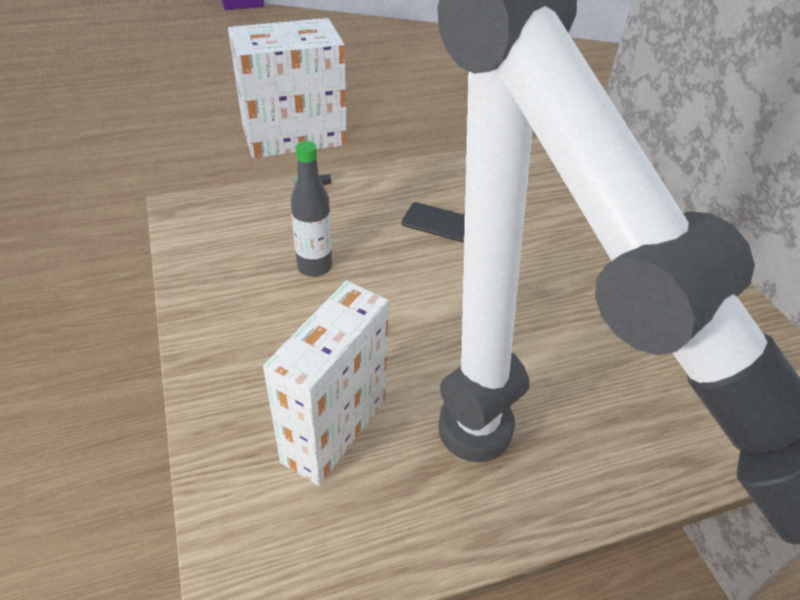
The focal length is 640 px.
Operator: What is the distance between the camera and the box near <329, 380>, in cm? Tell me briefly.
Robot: I'd estimate 69.5 centimeters.
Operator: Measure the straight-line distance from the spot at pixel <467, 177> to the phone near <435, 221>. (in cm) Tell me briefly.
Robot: 56.7 centimeters
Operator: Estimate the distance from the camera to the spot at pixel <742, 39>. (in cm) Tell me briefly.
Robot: It's roughly 102.2 centimeters from the lens.
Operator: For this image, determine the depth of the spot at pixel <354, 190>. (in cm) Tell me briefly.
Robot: 124.2 centimeters from the camera.
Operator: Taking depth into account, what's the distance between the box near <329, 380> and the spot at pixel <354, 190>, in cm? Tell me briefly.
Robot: I get 62.3 centimeters.
